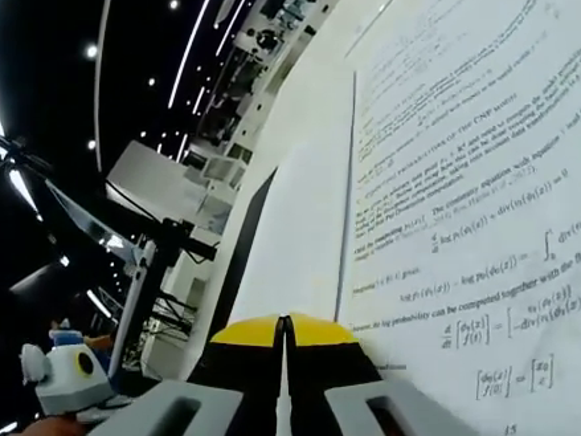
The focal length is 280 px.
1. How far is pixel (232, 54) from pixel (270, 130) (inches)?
212.3
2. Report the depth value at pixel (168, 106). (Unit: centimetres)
483.8
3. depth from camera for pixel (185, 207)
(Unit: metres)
4.123
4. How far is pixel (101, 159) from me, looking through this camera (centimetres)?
373.4
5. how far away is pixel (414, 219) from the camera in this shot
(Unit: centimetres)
9.6
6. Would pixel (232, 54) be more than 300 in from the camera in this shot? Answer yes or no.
no
